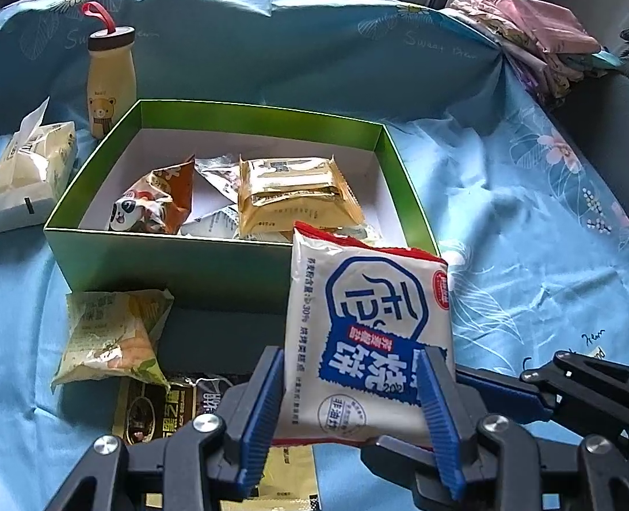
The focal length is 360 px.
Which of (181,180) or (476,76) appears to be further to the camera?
(476,76)

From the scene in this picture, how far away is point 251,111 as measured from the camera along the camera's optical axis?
1.114 ft

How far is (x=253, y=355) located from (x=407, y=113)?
48.9 centimetres

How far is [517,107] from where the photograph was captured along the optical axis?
0.596 metres

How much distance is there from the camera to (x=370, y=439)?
0.105 metres

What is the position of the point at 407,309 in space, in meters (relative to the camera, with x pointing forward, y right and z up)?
(0.133, 0.036, -0.021)

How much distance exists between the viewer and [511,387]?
0.380 feet

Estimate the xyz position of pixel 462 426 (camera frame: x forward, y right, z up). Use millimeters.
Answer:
(71, 34, -41)

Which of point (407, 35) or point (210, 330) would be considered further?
point (407, 35)

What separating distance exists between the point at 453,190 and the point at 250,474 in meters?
0.427

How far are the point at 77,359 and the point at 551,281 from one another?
0.455 m

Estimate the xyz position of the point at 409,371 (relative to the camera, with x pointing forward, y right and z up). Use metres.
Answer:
(0.119, 0.034, -0.042)

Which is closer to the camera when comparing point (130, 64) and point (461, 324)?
point (461, 324)

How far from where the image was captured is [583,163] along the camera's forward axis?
551 millimetres

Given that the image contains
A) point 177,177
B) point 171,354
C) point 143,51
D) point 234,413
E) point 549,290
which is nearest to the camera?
point 234,413

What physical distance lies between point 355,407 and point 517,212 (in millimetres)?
429

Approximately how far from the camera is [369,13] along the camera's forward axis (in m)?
0.505

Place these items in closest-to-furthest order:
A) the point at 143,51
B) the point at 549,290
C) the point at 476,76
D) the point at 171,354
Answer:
1. the point at 171,354
2. the point at 549,290
3. the point at 143,51
4. the point at 476,76

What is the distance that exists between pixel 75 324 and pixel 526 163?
71.4cm

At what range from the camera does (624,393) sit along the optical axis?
3.86 inches

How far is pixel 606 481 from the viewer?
42 mm

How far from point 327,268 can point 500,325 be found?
0.219m

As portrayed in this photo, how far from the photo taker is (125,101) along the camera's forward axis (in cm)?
37.1
